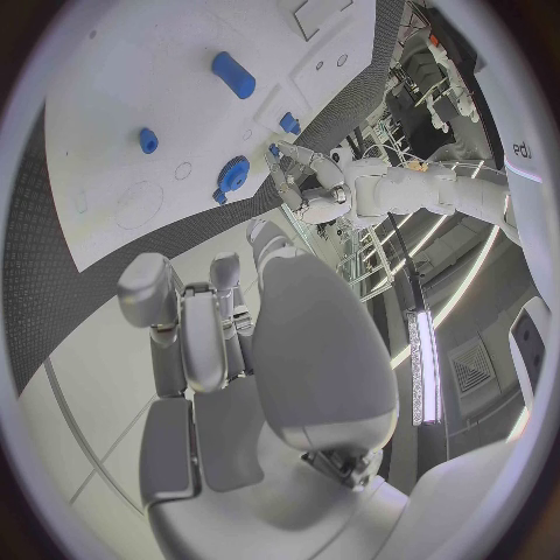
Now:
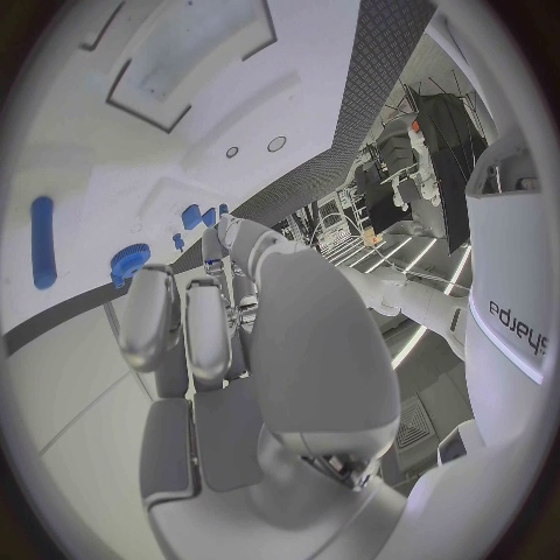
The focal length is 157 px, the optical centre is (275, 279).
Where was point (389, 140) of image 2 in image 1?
[411, 58]
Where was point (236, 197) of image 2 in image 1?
[312, 109]
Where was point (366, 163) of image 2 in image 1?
[395, 88]
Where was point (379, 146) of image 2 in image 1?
[404, 67]
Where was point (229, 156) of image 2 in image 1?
[317, 69]
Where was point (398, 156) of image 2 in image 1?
[426, 73]
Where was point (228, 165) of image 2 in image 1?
[315, 76]
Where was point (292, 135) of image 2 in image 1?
[350, 53]
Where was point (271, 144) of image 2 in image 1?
[339, 59]
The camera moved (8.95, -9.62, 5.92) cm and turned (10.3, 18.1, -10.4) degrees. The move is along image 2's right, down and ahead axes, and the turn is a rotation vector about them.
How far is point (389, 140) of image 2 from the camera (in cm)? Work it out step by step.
Same point in image 1: (411, 58)
Lens distortion: too large to triangulate
Depth by eye ≈ 95.1 cm
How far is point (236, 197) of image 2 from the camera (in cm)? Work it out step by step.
Same point in image 1: (312, 109)
Lens distortion: too large to triangulate
Depth by eye ≈ 23.0 cm
